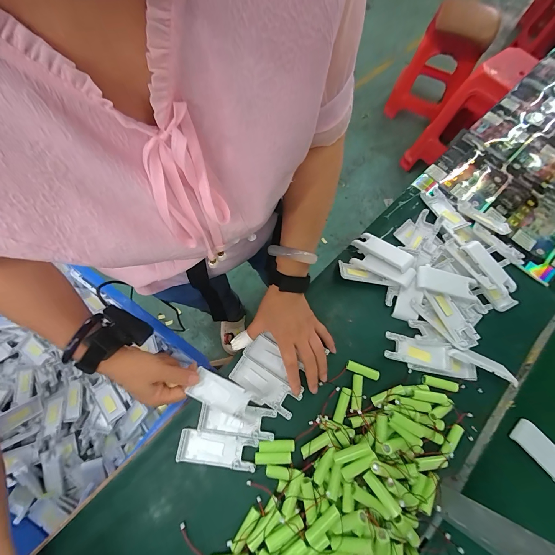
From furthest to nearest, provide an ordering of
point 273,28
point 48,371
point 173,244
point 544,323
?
point 48,371 → point 544,323 → point 173,244 → point 273,28

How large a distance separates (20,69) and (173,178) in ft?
0.298

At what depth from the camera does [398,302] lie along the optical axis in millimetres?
462

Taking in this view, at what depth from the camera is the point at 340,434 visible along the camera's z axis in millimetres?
372

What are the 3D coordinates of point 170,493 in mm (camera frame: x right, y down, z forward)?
(-141, 283, 362)

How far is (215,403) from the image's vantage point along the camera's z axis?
1.234 ft

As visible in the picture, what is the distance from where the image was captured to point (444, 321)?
436mm

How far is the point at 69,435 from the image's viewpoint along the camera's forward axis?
1.782 feet

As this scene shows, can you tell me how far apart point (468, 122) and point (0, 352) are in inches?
83.39

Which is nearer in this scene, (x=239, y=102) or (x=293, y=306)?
(x=239, y=102)

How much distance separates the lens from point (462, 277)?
0.457 meters

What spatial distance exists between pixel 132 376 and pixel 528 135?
3.102ft

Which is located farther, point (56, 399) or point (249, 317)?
point (249, 317)

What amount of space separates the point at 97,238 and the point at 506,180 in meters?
0.757

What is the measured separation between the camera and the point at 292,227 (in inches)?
14.65

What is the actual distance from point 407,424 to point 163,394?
33.0 centimetres

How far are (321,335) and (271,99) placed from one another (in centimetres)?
32.1

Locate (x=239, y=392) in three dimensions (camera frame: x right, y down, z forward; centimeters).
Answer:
(-5.3, 16.1, 38.4)

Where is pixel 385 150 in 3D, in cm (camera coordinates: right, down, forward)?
(67.2, -79.1, 170.9)

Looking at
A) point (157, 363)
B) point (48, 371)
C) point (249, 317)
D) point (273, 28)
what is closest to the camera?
point (273, 28)

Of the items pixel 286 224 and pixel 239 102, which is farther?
pixel 286 224

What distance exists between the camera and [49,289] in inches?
12.62

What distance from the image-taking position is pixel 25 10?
131 millimetres
